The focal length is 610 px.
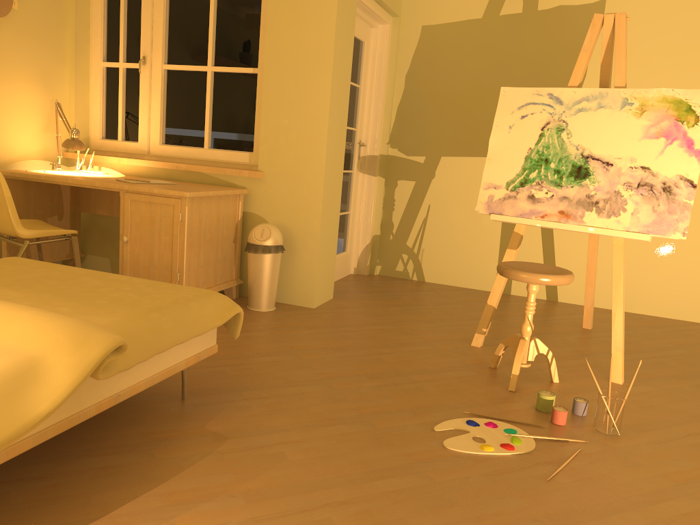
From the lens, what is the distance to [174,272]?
3.40 meters

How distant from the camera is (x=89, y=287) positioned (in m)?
2.27

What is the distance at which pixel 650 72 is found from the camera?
4.33 metres

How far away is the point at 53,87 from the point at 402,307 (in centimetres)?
284

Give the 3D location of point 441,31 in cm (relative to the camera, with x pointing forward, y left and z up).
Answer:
(476, -72, 182)

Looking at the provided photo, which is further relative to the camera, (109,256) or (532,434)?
(109,256)

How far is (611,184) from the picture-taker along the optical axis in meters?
3.03

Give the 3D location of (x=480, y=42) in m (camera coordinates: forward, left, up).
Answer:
(4.68, -1.01, 1.70)

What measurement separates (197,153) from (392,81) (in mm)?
1728

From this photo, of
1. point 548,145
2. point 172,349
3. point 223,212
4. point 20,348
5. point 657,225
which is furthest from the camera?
point 223,212

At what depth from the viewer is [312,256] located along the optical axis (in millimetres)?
3869

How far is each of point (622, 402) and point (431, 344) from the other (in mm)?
1189

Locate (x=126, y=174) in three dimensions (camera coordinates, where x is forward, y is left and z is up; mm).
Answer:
(4255, 1572, 617)

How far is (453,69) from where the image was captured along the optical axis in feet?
15.7

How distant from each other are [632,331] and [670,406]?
4.51 ft

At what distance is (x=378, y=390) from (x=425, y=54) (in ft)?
10.4

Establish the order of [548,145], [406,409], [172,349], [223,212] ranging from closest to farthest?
[172,349] < [406,409] < [548,145] < [223,212]

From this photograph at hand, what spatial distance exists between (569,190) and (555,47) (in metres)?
1.89

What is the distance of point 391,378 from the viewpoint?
9.16 ft

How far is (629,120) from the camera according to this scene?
3021mm

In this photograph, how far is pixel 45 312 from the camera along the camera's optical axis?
1.70 meters

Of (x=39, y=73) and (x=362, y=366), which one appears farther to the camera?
(x=39, y=73)

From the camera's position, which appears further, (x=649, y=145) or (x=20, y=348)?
(x=649, y=145)
